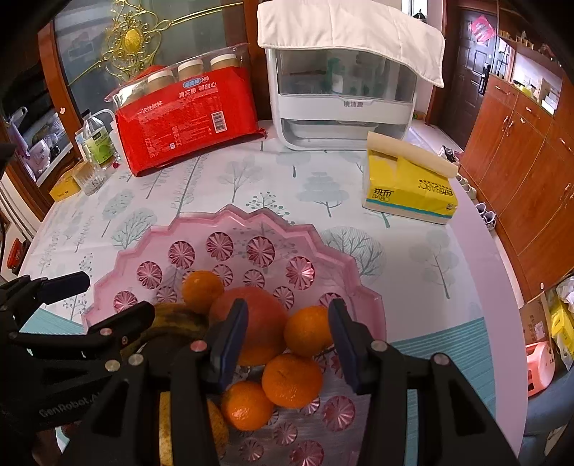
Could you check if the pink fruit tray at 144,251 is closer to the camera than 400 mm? yes
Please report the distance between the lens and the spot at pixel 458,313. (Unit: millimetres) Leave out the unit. 193
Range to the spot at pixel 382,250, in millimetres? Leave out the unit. 249
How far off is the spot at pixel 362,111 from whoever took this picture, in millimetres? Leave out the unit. 287
